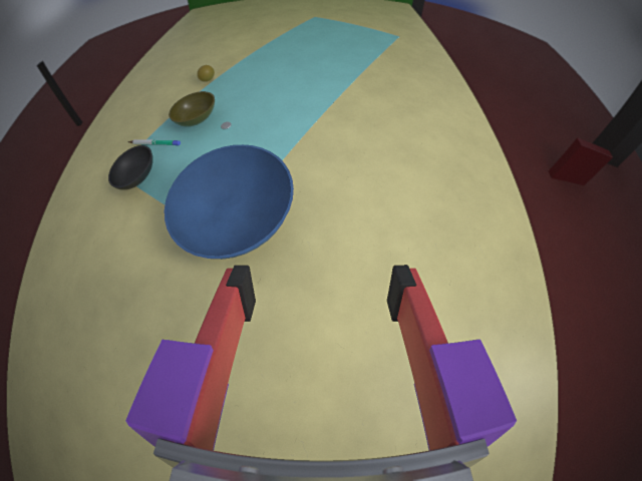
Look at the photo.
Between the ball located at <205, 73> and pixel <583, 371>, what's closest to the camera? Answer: ball located at <205, 73>
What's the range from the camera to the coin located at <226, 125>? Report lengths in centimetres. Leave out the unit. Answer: 40.9
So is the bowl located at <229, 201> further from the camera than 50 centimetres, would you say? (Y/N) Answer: N.
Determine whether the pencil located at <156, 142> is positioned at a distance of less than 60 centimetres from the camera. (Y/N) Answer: Y.
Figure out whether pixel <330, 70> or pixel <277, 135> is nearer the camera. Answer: pixel <277, 135>
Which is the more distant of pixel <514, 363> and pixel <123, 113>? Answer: pixel <123, 113>
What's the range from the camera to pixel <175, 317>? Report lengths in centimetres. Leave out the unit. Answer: 28.2
